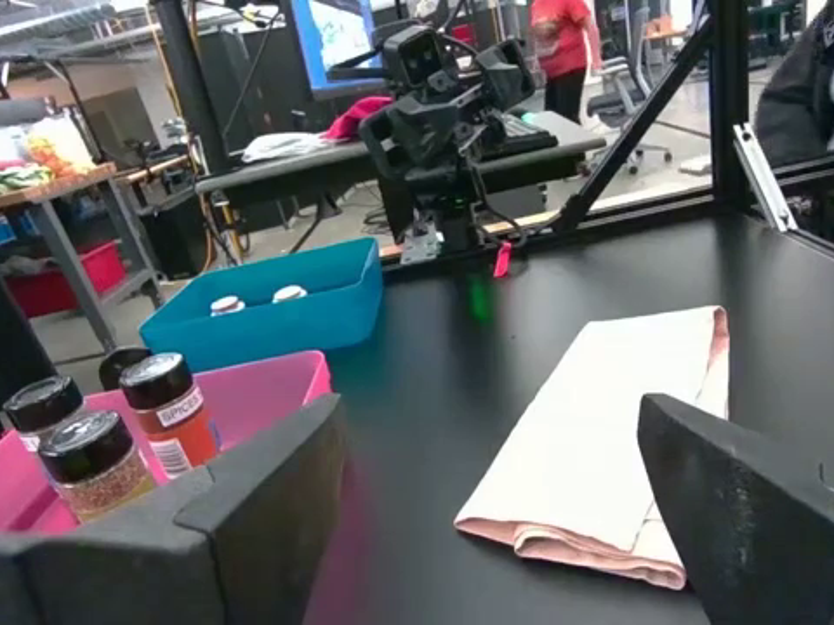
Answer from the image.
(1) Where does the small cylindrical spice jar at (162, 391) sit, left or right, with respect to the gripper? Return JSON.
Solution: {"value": "left"}
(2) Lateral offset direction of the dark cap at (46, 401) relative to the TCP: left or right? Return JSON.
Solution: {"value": "left"}
